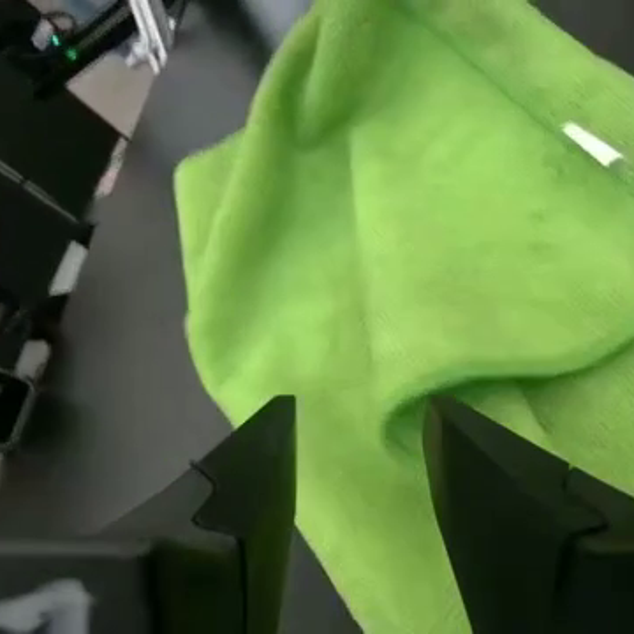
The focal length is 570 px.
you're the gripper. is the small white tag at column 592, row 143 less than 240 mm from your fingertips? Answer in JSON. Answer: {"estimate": true}
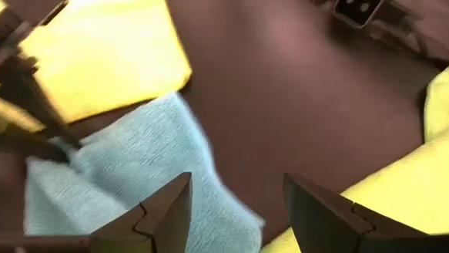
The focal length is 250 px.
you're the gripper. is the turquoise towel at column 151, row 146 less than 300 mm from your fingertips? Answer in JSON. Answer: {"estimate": true}
